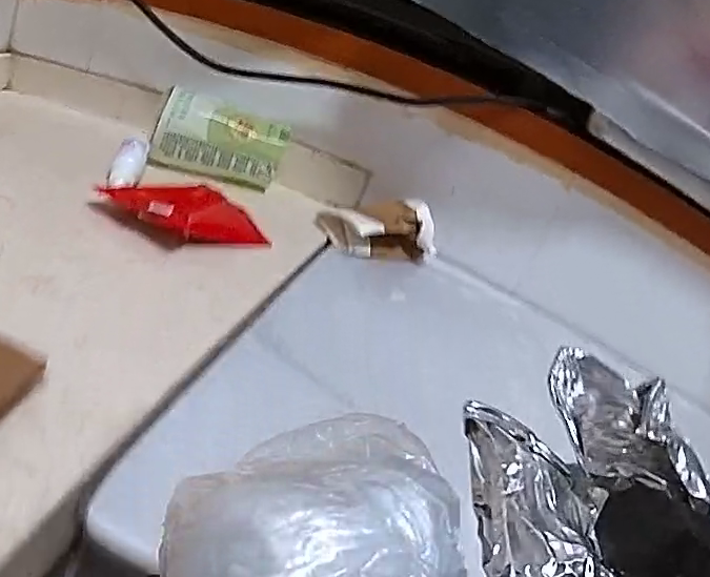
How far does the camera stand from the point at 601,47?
1.290 feet

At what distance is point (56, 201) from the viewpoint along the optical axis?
0.397m

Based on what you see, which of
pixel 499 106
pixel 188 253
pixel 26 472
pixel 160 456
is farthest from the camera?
pixel 499 106

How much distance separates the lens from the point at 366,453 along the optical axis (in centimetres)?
10.8

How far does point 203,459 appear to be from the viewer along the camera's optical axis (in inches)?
9.78

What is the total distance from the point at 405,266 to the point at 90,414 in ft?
0.992

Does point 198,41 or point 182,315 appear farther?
point 198,41

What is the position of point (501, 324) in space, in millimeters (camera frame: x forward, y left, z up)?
(477, -109, -24)

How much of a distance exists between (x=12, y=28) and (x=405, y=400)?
551 millimetres

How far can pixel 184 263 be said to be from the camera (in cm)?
37.8

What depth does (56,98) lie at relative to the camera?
58.3 centimetres

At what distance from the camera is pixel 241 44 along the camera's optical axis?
1.724 feet

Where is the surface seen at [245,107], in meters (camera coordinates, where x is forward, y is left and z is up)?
(0.545, 0.090, 0.159)

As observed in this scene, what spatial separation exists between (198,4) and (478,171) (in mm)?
275

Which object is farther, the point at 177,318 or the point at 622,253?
the point at 622,253

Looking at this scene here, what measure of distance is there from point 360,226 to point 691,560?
373 mm

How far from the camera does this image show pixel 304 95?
0.528 metres

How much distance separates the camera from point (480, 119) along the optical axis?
49.7 cm

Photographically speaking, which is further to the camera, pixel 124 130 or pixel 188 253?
pixel 124 130

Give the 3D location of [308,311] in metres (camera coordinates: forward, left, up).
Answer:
(0.385, 0.027, -0.014)

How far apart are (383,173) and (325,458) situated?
0.449 metres

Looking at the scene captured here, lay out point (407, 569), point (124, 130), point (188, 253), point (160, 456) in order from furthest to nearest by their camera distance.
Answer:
point (124, 130)
point (188, 253)
point (160, 456)
point (407, 569)

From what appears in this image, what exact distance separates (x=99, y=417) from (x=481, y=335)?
280 mm
